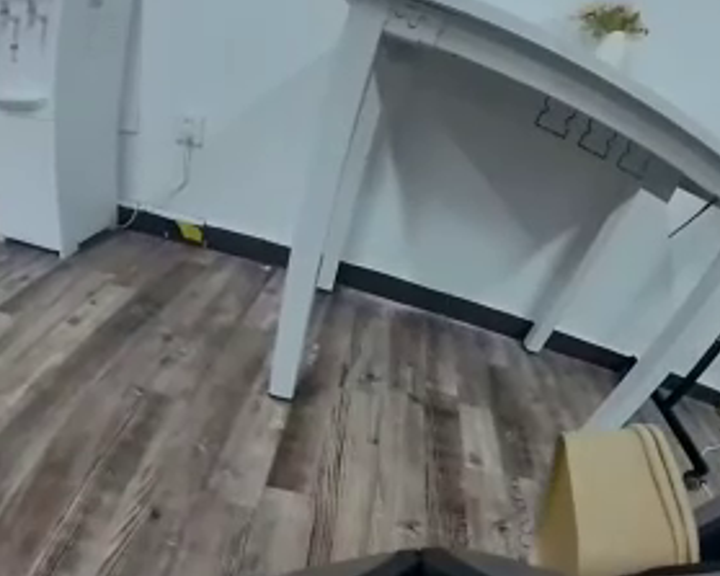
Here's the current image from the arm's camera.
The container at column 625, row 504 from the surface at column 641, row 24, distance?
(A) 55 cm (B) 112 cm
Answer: (B)
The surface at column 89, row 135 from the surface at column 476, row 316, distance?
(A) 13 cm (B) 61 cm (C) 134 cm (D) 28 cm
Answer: (C)
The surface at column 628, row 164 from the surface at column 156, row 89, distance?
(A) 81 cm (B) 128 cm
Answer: (B)
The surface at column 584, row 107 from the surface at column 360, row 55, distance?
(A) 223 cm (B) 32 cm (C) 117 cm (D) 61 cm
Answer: (B)
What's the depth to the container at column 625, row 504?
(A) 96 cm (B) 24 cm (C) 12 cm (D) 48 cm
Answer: (C)
